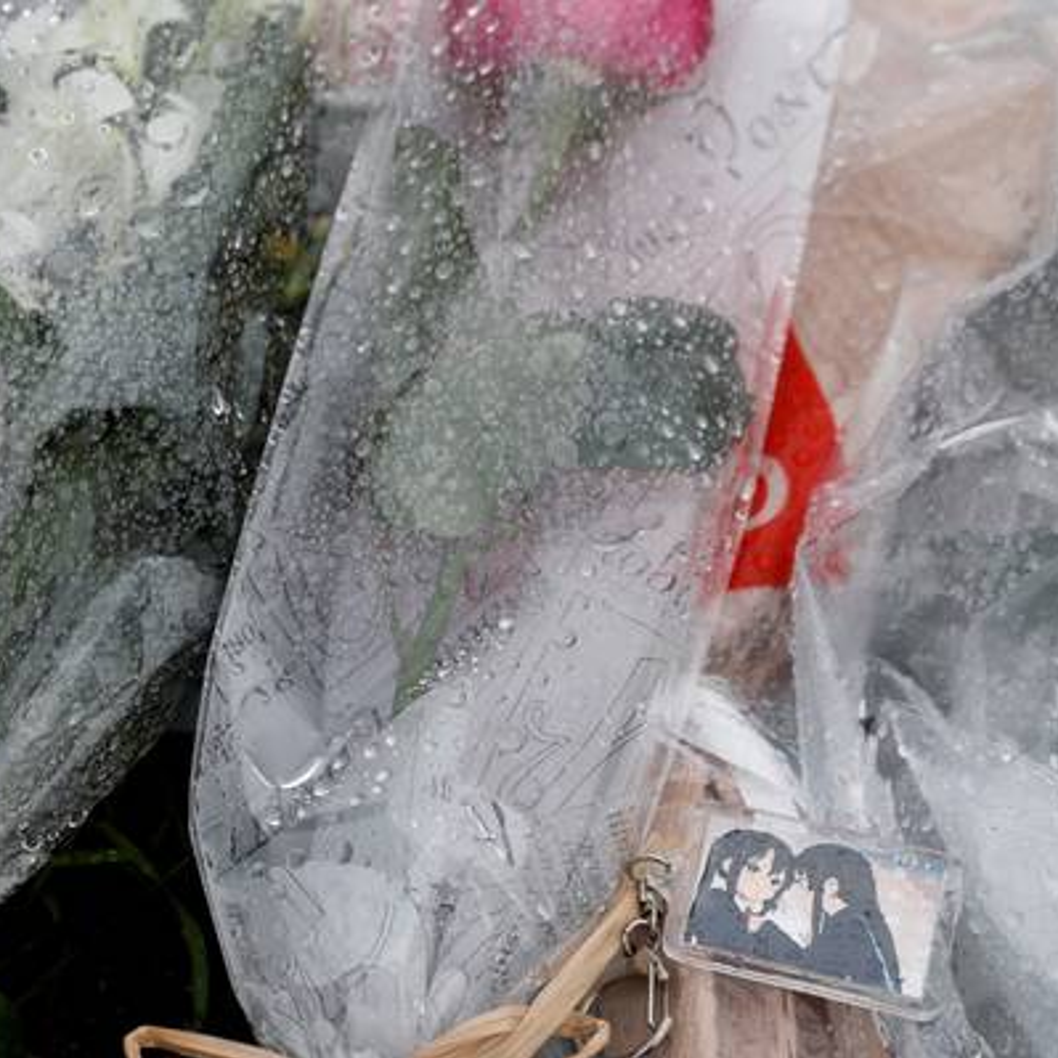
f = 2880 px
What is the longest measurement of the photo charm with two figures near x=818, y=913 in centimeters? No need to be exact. around 5 centimetres
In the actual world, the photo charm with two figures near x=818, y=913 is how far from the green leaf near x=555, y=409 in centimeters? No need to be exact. Just about 11 centimetres.
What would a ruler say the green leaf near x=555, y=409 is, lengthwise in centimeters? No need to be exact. close to 7 centimetres
